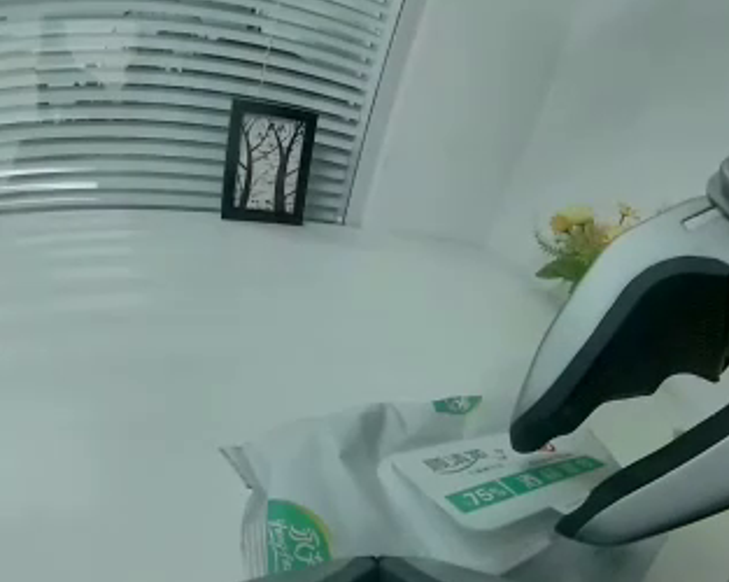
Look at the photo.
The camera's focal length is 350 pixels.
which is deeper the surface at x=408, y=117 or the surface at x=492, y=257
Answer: surface at x=492, y=257
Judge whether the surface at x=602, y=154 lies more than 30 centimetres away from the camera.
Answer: yes
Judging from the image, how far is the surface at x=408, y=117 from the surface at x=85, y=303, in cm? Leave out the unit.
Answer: 50
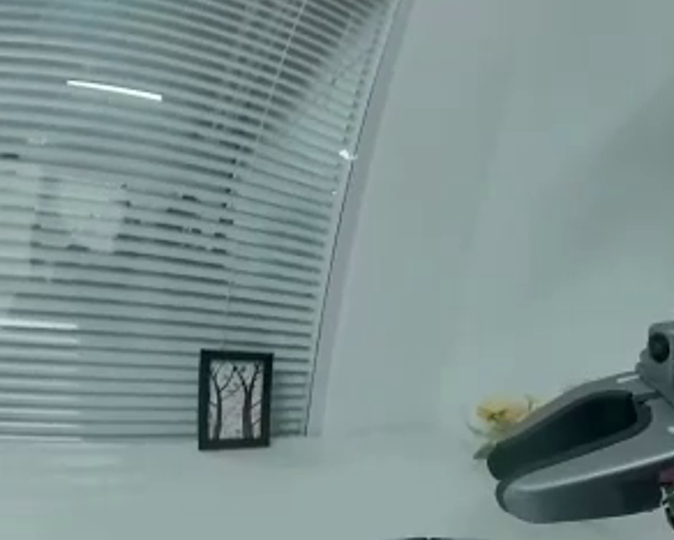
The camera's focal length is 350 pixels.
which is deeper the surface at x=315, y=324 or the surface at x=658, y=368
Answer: surface at x=315, y=324
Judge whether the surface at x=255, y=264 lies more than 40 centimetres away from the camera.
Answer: yes
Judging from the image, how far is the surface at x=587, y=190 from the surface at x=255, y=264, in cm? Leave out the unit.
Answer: 56
